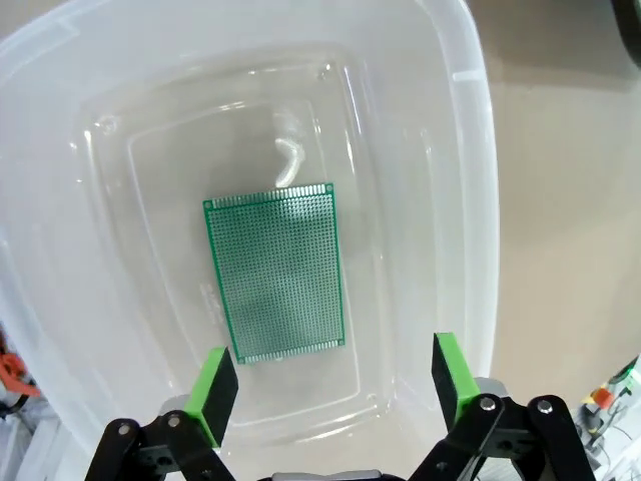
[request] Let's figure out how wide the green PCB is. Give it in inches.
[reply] Around 3.2 inches, I'd say.
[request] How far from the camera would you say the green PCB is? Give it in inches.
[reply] About 9.2 inches from the camera.
